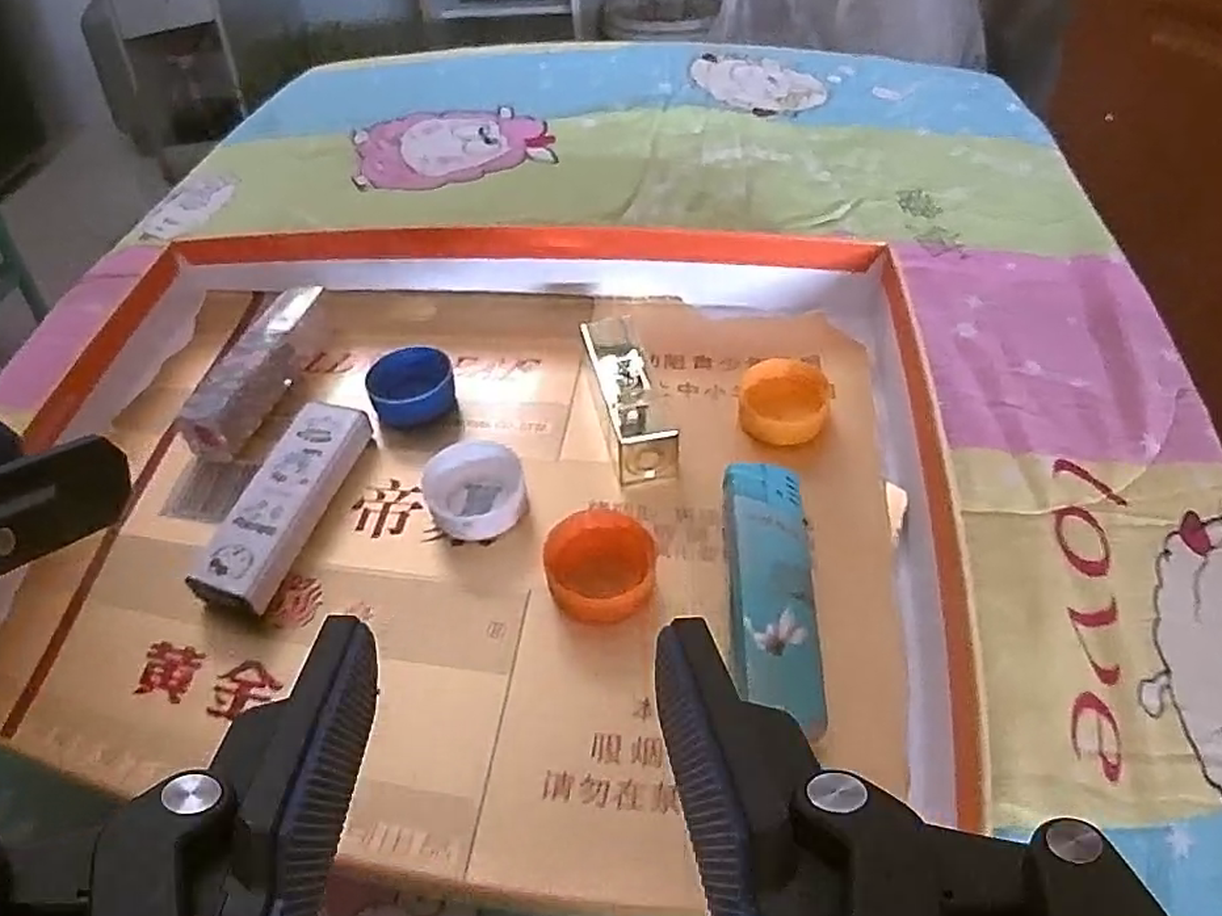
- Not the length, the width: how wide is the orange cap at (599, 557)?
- Around 3.0 cm across.
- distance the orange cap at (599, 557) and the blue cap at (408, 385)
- I'd say 10.0 cm.
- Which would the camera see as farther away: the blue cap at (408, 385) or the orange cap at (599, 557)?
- The blue cap is more distant.
